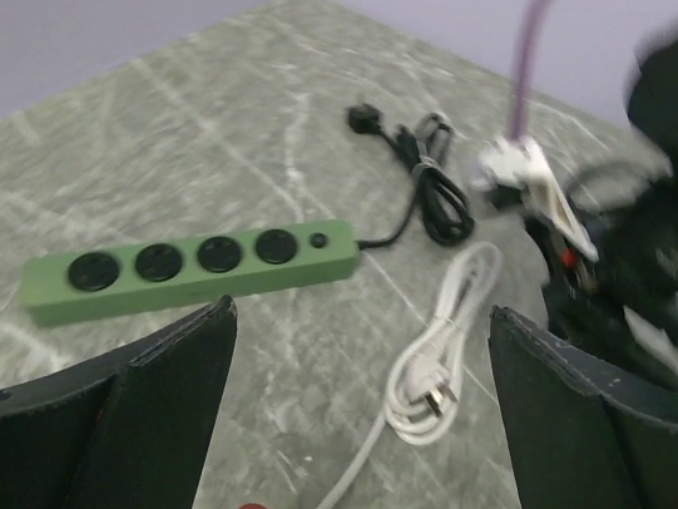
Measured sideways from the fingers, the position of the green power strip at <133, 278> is 18 cm to the left.
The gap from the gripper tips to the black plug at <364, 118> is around 44 cm.
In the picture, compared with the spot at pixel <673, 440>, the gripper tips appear higher.
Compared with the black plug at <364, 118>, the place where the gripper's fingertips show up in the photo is lower.
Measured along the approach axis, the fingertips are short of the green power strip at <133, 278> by 13 cm.
